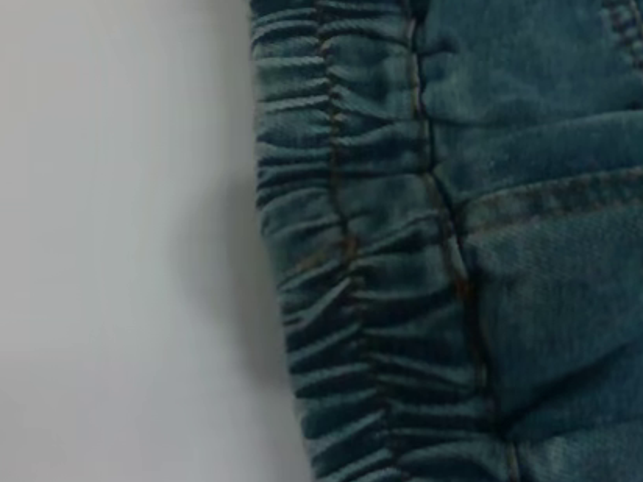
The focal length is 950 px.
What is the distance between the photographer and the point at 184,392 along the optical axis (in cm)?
21.8

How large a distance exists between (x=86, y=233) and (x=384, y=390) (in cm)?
8.3

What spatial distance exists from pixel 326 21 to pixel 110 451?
4.67 inches

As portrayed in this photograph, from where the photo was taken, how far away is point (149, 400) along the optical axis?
0.714 ft

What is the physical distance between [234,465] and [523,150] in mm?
100

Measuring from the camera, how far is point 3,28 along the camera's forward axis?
25.4 centimetres

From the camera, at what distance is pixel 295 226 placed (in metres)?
0.228

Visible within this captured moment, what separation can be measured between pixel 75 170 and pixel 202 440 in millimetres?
76

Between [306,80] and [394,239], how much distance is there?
4.9cm

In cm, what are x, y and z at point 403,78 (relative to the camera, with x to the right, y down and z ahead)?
(2.1, -4.1, 24.2)

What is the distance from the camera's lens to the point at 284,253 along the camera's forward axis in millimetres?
227

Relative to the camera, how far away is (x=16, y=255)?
0.756 ft

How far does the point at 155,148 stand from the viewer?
0.241 meters

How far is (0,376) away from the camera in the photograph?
8.63 inches

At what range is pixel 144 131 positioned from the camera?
0.797 ft

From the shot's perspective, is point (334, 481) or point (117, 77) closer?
point (334, 481)

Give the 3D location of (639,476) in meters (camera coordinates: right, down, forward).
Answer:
(0.067, 0.050, 0.208)

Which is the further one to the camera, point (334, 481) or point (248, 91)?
point (248, 91)

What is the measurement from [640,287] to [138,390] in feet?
0.378

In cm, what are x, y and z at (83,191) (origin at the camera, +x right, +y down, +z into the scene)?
(-6.0, -1.3, 23.7)
